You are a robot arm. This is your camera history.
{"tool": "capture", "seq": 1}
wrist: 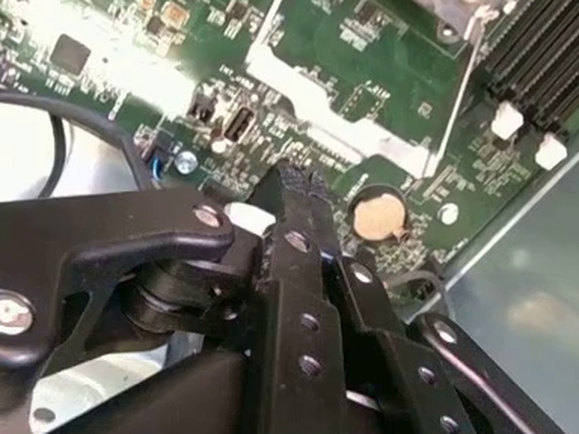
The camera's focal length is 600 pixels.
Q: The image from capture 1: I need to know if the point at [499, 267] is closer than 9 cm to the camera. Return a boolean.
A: False
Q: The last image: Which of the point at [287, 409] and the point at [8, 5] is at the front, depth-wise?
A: The point at [287, 409]
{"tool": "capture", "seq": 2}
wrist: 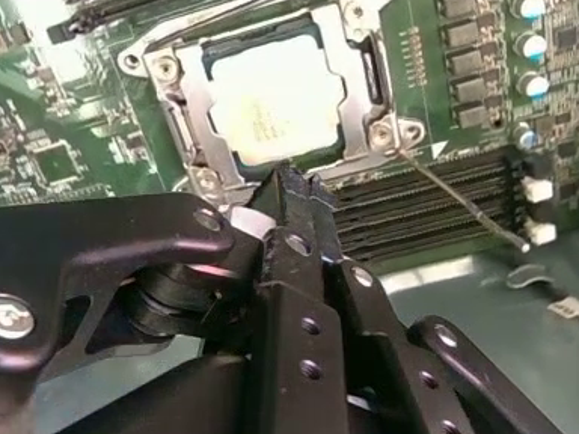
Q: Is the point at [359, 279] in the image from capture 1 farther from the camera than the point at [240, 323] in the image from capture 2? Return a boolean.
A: True
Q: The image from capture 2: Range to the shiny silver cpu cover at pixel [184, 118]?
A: About 22.2 cm
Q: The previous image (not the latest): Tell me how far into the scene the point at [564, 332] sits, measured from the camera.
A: About 18.4 cm
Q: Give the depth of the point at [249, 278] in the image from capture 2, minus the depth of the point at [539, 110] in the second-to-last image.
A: -8.4 cm
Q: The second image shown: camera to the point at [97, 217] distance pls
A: About 9.3 cm
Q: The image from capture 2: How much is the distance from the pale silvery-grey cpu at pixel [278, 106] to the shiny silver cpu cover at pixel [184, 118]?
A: About 3.5 cm
